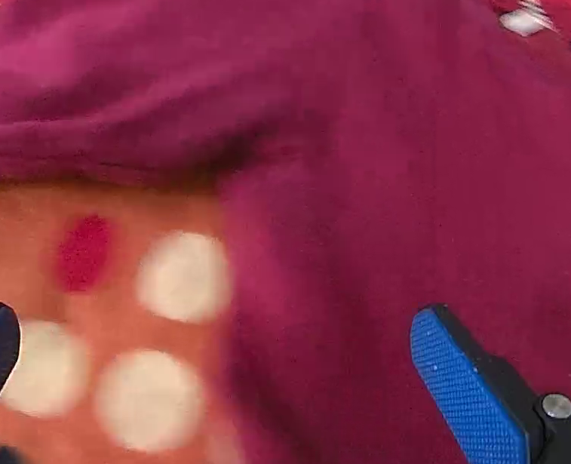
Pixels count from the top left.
<question>Which of the surface at 113,378 and the surface at 400,41 is the camera farther from?</question>
<answer>surface at 400,41</answer>
<question>The surface at 339,275 or the surface at 480,27: which one is farther away from the camera?</question>
<answer>surface at 480,27</answer>
<question>Tell me by how much the surface at 539,155 is farther from the camera than the surface at 304,216. In centimetres, please. Number only.</question>
<answer>2.9</answer>
<question>what is distance of the surface at 299,19 to the camera
In centimetres, please. Number only.</question>
<answer>19.9</answer>
